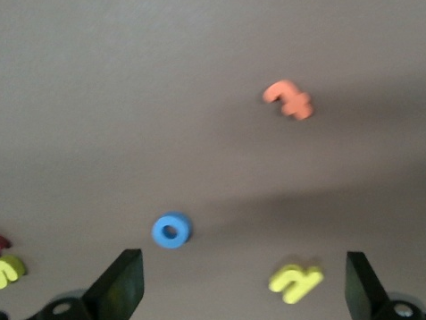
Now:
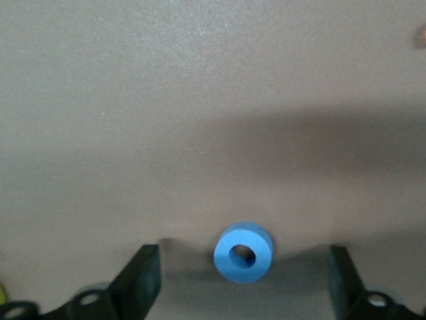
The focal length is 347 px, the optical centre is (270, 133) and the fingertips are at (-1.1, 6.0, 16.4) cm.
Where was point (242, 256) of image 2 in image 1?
[169, 231]
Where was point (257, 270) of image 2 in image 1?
[179, 239]
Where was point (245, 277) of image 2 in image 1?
[171, 244]
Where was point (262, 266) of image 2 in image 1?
[180, 237]
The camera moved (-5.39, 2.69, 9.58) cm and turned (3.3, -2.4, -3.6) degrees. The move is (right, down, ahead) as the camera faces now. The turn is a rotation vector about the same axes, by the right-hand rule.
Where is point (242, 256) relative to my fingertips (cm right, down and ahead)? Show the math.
Match in image 1: (169, 231)
Lens distortion: small
Without the rotation = (169, 231) rotated by (-3.3, 2.4, 3.6) degrees = (176, 245)
Shift in x = 176 - 242 = -66 px
Pixels from centre = 176 - 270 = -94 px
Depth = (focal length × move right - pixels from centre × move ahead) / shift = (347 × (-5.39) - (-94) × 9.58) / (-66) = (-1870.33 - (-900.52)) / (-66) = -969.81 / (-66) = 14.7 cm
Right of the camera = (x - centre x) × depth / focal length = (242 - 270) × 14.7 / 347 = -1.2 cm
Down from the camera = (y - centre y) × depth / focal length = (256 - 133) × 14.7 / 347 = 5.2 cm
From the fingertips = (right, down, depth) - fingertips = (-1.2, 5.2, 14.7) - (-1.1, 6.0, 16.4) = (-0.1, -0.8, -1.7) cm
Is that point where the fingertips would close? yes
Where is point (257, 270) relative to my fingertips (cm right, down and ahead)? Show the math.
Match in image 1: (179, 239)
Lens distortion: small
Without the rotation = (179, 239) rotated by (-3.3, 2.4, 3.6) degrees = (186, 254)
Shift in x = 186 - 257 = -71 px
Pixels from centre = 186 - 270 = -84 px
Depth = (focal length × move right - pixels from centre × move ahead) / shift = (347 × (-5.39) - (-84) × 9.58) / (-71) = (-1870.33 - (-804.72)) / (-71) = -1065.61 / (-71) = 15.0 cm
Right of the camera = (x - centre x) × depth / focal length = (257 - 270) × 15.0 / 347 = -0.6 cm
Down from the camera = (y - centre y) × depth / focal length = (270 - 133) × 15.0 / 347 = 5.9 cm
From the fingertips = (right, down, depth) - fingertips = (-0.6, 5.9, 15.0) - (-1.1, 6.0, 16.4) = (0.5, -0.1, -1.4) cm
Is that point where the fingertips would close? yes
